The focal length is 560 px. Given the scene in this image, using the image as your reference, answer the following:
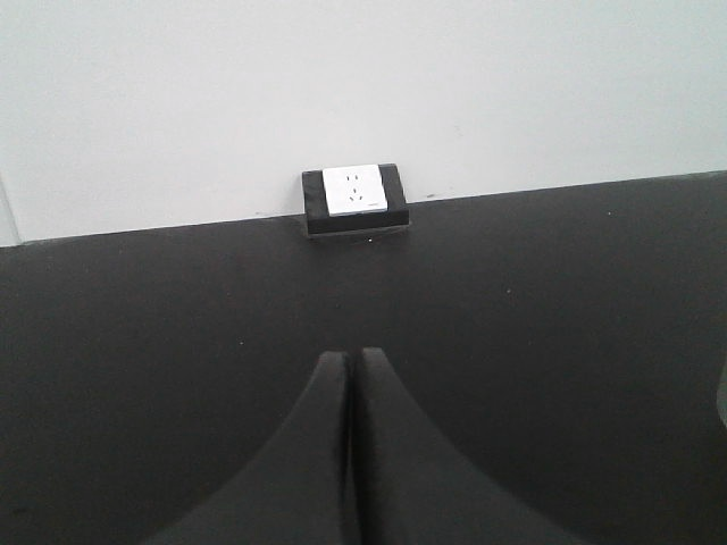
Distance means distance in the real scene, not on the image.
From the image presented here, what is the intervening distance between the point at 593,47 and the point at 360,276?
49.8 cm

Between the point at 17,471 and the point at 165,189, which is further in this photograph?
the point at 165,189

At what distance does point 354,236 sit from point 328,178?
0.102 metres

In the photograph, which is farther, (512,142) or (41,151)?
(512,142)

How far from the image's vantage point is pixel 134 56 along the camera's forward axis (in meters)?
0.748

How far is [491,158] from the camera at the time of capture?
881 mm

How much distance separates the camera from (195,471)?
41.0 cm

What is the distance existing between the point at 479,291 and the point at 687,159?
54.4cm

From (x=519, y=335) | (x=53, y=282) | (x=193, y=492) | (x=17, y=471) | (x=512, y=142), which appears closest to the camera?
(x=193, y=492)

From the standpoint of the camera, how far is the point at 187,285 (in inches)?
26.61

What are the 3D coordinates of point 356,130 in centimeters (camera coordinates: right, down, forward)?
(0.8, -17.2, 83.2)

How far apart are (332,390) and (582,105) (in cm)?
87.4

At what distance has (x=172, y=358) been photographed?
1.779 ft

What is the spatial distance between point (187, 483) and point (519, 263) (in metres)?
0.448

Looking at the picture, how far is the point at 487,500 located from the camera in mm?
70

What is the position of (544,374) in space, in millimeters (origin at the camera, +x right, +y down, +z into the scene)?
(168, 111, 489)

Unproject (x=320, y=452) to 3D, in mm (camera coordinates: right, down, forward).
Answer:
(-4, 30, 83)

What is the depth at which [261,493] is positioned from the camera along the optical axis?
72 mm

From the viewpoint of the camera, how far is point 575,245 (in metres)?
0.717

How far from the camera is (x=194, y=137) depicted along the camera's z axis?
0.804m

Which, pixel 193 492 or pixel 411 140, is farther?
pixel 411 140

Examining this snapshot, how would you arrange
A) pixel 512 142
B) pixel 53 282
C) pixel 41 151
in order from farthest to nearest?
1. pixel 512 142
2. pixel 41 151
3. pixel 53 282

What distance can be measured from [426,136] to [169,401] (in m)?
0.546
